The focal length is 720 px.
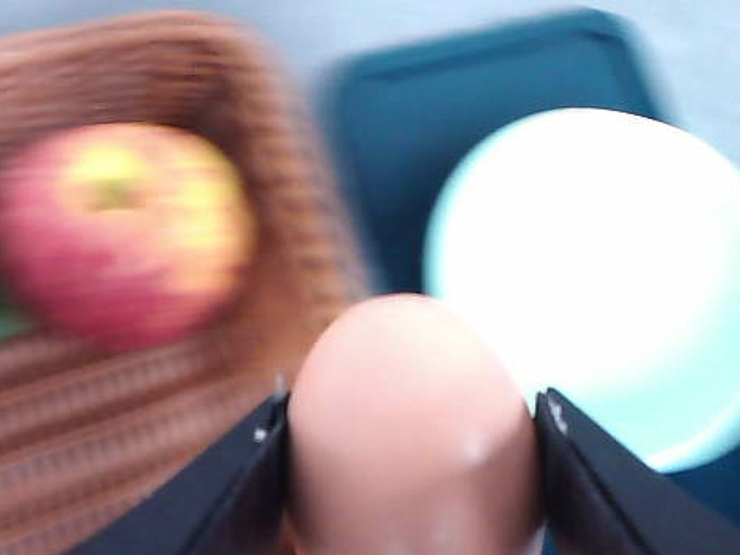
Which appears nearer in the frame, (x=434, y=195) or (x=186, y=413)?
(x=186, y=413)

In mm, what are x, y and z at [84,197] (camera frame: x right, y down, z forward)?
(-85, -24, 223)

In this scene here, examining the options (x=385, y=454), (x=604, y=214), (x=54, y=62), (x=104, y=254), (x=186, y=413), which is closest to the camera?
(x=385, y=454)

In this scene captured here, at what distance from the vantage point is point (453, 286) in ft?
0.872

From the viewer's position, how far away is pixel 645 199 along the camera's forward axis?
310 mm

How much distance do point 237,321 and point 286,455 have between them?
0.575 feet

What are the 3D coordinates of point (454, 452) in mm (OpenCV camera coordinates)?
(13, 26, 108)

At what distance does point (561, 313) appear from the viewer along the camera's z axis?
31.8 centimetres

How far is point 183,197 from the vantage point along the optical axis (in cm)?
22.7

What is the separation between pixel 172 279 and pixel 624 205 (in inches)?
7.76

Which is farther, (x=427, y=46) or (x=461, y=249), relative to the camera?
(x=427, y=46)

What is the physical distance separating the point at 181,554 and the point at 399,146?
263 mm

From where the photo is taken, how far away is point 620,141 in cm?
29.4

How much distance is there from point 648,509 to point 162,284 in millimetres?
173

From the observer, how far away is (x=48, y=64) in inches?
9.89

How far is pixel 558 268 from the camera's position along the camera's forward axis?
322mm

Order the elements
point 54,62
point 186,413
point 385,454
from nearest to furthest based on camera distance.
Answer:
1. point 385,454
2. point 54,62
3. point 186,413

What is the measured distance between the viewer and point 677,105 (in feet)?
1.185

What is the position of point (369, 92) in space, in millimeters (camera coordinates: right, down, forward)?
(0, -86, 331)

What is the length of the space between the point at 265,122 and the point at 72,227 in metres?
0.074

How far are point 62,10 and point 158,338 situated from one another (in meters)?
0.167

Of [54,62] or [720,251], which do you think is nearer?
[54,62]

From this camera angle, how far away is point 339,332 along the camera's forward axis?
0.395 ft
